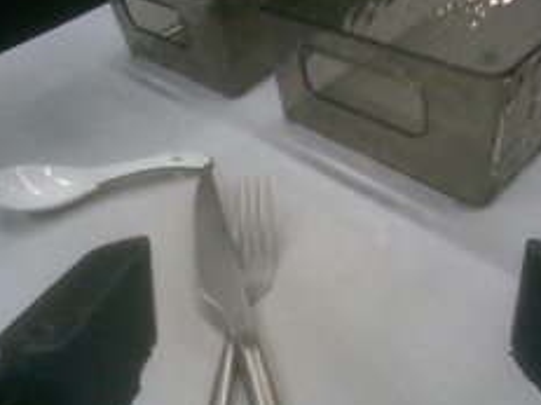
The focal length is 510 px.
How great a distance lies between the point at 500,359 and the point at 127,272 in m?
0.166

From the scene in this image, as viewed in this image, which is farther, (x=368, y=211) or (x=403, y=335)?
(x=368, y=211)

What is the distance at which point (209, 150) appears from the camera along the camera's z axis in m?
0.333

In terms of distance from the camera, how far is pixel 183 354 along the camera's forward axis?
22.4 centimetres

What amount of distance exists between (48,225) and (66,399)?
26.5 centimetres

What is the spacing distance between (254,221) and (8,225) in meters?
0.157

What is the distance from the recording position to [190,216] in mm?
290

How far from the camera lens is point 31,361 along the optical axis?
6.3 centimetres

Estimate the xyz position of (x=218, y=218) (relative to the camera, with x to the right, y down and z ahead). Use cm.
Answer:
(-2.7, 0.9, 26.7)

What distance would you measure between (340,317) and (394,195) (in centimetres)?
8.2

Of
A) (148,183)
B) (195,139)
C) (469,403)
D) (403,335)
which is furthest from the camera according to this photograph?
(195,139)

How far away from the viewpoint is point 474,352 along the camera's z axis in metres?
0.199

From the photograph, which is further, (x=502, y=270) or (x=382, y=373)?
(x=502, y=270)

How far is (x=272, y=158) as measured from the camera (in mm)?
315

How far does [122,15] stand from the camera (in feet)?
1.386

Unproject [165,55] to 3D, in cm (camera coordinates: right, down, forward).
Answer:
(-8.2, -11.5, 40.7)

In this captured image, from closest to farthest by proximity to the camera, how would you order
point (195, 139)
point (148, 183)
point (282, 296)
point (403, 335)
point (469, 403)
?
point (469, 403)
point (403, 335)
point (282, 296)
point (148, 183)
point (195, 139)

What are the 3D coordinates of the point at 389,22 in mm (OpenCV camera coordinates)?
(88, -132, 377)

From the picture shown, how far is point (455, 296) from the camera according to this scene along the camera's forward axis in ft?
0.719

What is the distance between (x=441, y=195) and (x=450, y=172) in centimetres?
2.1

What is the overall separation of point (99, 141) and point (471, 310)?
10.69 inches

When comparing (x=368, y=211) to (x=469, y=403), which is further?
(x=368, y=211)

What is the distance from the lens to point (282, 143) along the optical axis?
1.063 ft
